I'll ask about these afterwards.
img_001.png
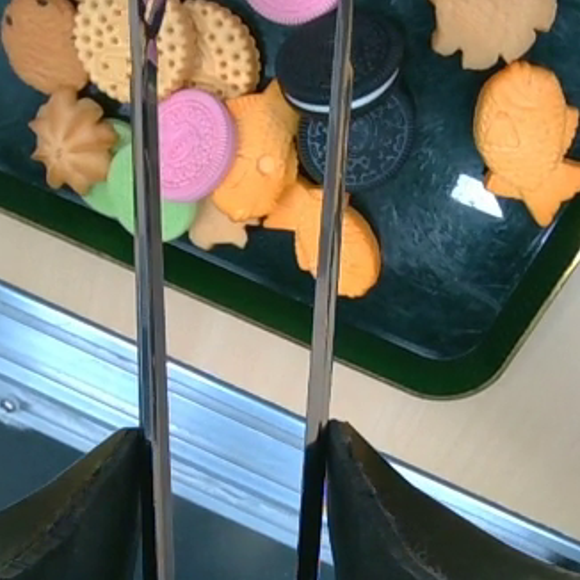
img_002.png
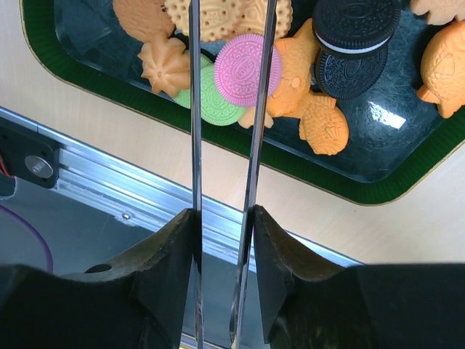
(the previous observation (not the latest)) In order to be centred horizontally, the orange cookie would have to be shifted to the right.
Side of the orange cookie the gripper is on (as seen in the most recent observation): left
